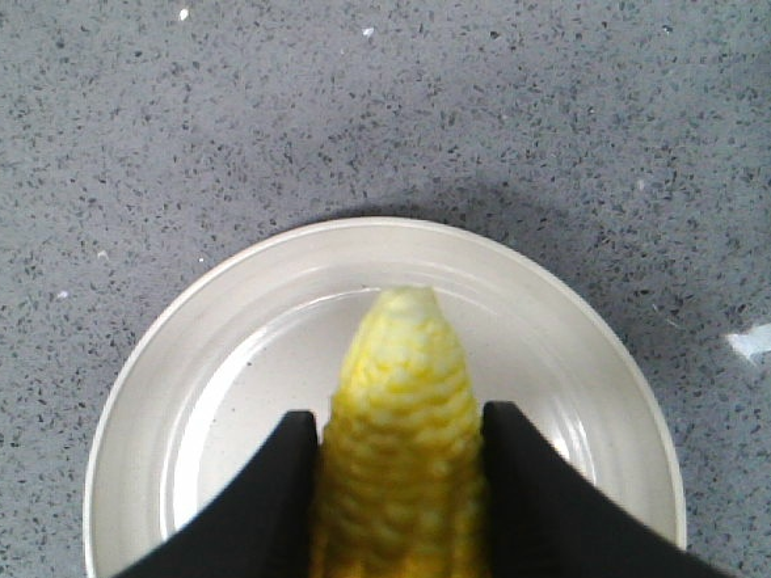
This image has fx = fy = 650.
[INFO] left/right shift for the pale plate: 2 inches left
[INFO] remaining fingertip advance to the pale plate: 4 inches
